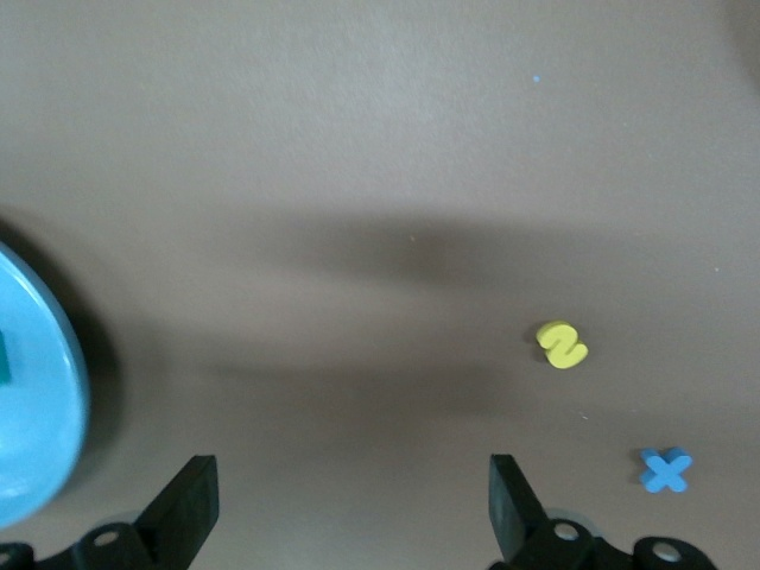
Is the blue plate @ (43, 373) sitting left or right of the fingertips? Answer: left
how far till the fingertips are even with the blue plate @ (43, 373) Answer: approx. 92 mm
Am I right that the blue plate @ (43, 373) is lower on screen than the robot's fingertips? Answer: no
